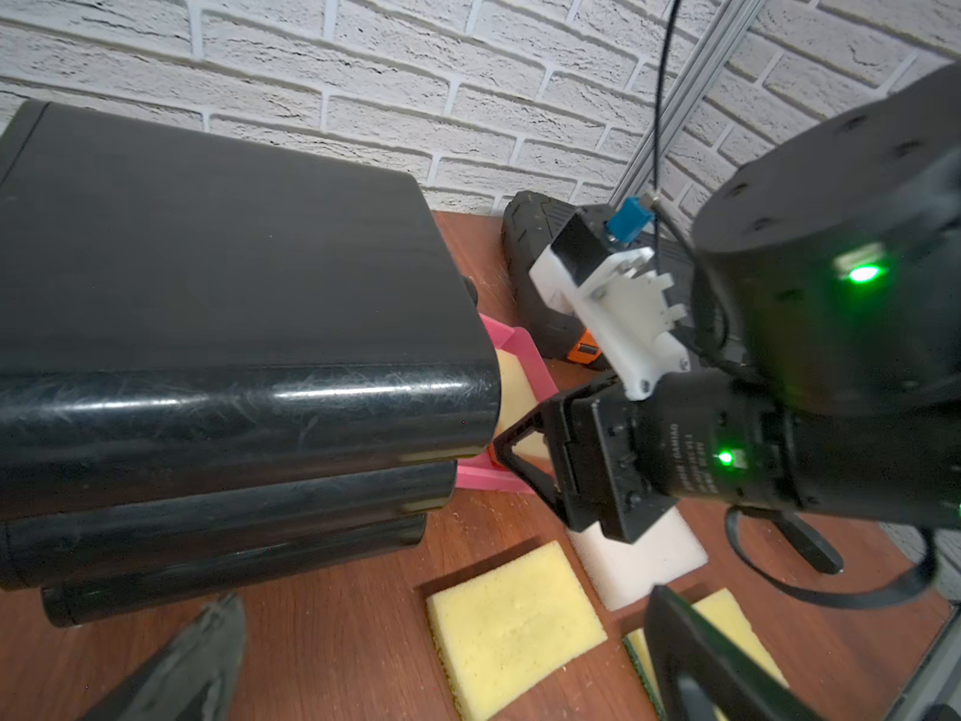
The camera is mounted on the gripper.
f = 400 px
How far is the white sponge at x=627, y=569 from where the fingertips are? 287 millimeters.
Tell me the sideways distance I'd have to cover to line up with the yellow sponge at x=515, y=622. Right by 46 millimeters.
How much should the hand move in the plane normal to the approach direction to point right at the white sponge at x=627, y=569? Right by 144 millimeters, then down by 190 millimeters.
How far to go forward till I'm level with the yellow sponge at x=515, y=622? 114 millimeters.
